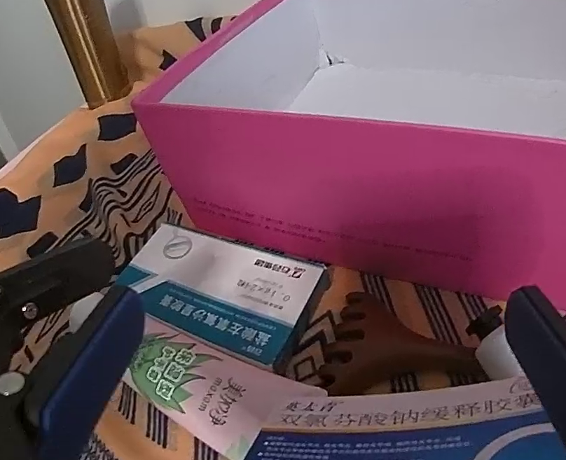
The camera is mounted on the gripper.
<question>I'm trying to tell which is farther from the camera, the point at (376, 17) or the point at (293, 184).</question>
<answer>The point at (376, 17)</answer>
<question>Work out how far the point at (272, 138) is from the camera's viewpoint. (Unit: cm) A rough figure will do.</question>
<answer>19 cm</answer>
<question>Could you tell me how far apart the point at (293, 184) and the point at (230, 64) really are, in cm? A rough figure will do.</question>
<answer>14 cm</answer>
